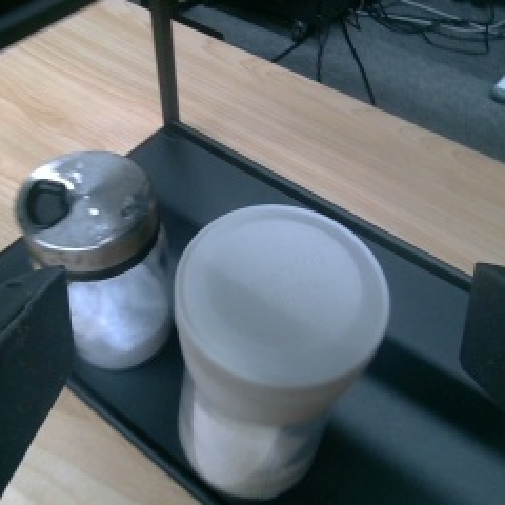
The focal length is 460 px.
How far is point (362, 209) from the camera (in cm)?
33.5
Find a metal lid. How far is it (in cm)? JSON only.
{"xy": [87, 205], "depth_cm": 17.3}
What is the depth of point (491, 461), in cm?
22.5
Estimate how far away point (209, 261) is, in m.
0.12
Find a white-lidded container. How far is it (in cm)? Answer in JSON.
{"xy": [283, 291], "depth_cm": 11.6}
